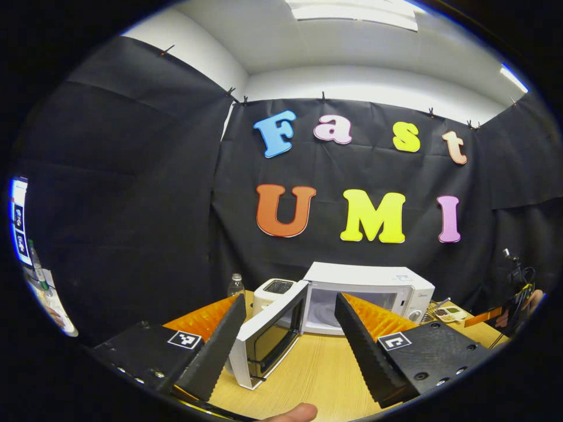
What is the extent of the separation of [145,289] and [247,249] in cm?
58.0

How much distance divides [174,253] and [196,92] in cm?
99.7

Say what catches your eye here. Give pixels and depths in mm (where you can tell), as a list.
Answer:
- microwave [369, 293]
- water bottle [236, 286]
- white toaster [274, 291]: 537 mm

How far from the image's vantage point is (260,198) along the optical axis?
0.97 m

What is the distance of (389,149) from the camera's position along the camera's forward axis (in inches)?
34.04

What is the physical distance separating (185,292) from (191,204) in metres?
0.52

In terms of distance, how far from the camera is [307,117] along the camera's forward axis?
39.77 inches

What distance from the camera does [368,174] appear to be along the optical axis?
2.883 feet

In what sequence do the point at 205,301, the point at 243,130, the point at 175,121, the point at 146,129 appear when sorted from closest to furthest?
the point at 146,129 → the point at 175,121 → the point at 205,301 → the point at 243,130

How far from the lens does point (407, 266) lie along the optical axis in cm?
72.6

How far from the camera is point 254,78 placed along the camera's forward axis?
1377 millimetres

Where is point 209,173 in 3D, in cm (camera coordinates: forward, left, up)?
(94.9, 39.2, 23.2)

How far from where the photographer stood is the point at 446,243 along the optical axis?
683 mm

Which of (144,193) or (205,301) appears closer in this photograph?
(144,193)

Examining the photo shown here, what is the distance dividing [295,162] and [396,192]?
562mm

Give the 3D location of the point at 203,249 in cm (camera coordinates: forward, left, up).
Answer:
(91.6, 41.4, -22.8)

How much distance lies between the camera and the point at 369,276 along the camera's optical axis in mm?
493
